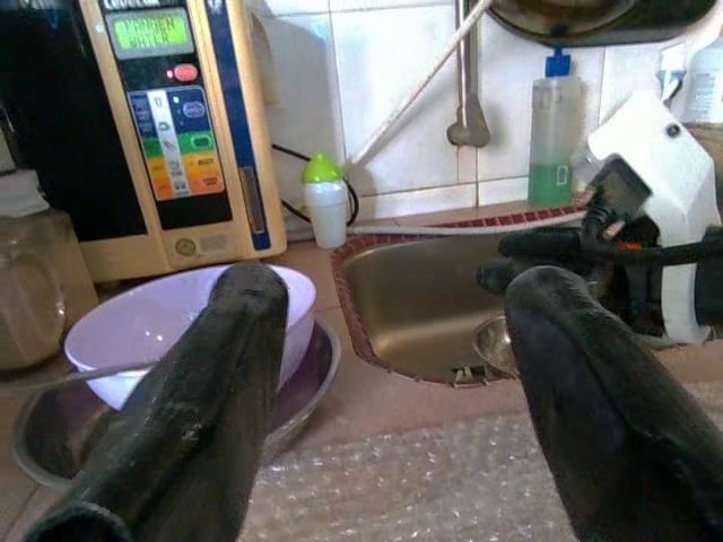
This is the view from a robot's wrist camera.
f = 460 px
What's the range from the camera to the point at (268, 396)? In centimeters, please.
About 8.2 cm

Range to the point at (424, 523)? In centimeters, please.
About 20.4 cm

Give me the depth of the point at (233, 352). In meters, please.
About 0.069 m

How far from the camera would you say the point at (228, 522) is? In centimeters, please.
About 6.8 cm

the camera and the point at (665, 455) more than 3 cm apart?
Yes

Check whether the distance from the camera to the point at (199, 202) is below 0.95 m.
Yes

